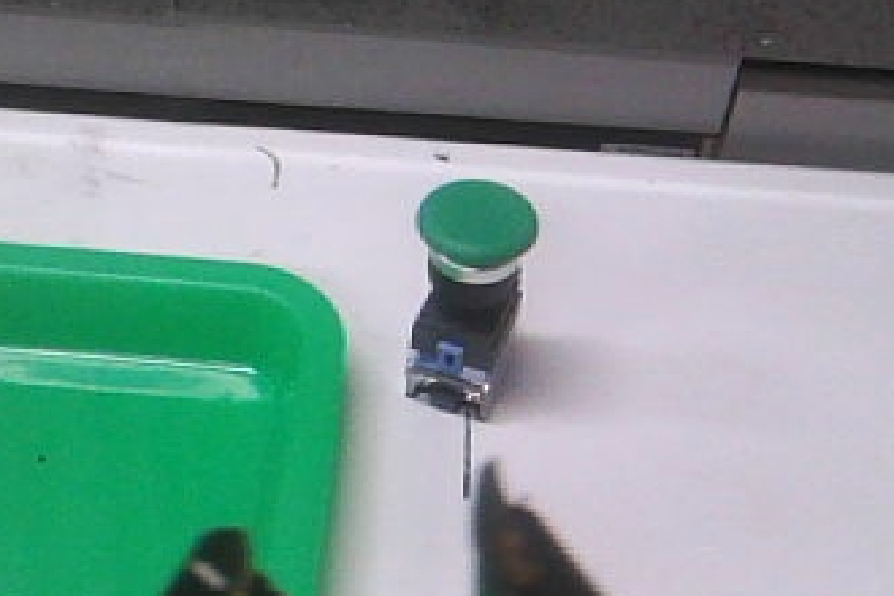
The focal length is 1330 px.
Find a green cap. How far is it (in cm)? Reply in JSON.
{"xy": [478, 220], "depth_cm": 41.1}
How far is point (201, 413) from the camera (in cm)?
44.4
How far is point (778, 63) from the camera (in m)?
0.537
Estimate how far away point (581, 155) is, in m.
0.559
